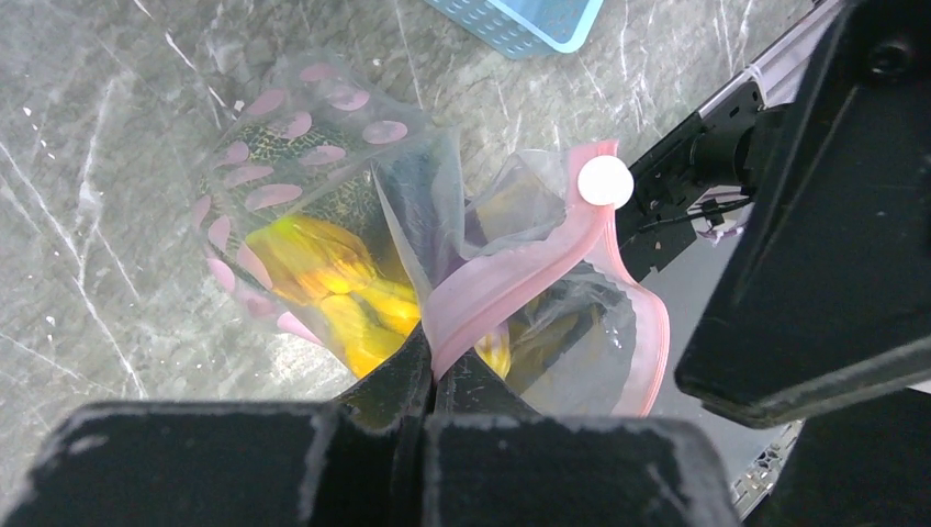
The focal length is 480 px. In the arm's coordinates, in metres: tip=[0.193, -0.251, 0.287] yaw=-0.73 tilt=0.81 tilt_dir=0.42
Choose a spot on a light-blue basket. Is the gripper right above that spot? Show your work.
Light-blue basket: pixel (531, 27)
Spot straight below the gripper: (327, 235)
Error right in the picture ≈ 0.134 m
Error up in the picture ≈ 0.156 m
Picture right, in the arm's axes = (cos(yaw), sin(yaw)) = (cos(-0.73), sin(-0.73)) = (0.745, -0.667)
Picture up, in the arm's axes = (-sin(yaw), cos(yaw)) = (0.667, 0.745)
Move = error right × picture right + error up × picture up = 0.134 × (0.745, -0.667) + 0.156 × (0.667, 0.745) = (0.204, 0.027) m
Target = tip + move = (0.193, -0.251) + (0.204, 0.027) = (0.397, -0.224) m
Distance to move = √(0.204² + 0.027²) = 0.206 m
Lined up (within 0.02 m)? 0.206 ≥ 0.02, so no
